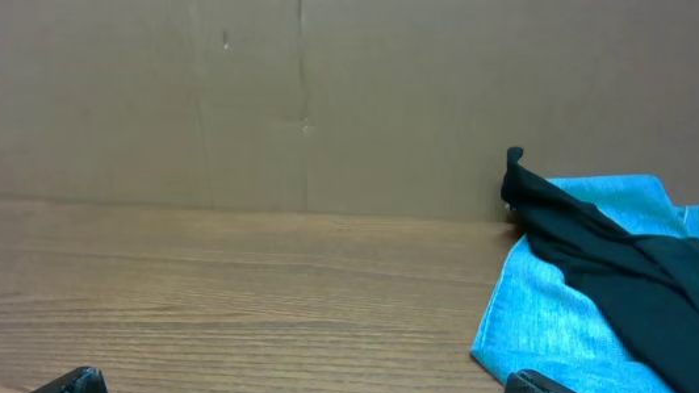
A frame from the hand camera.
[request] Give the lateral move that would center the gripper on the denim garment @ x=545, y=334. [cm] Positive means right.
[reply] 21.0
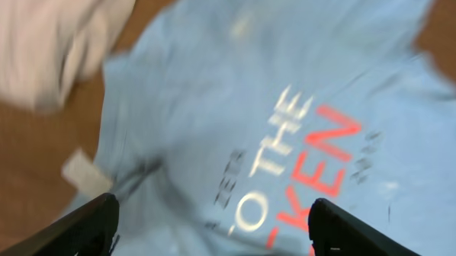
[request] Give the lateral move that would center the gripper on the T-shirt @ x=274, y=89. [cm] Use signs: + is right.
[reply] 6.2
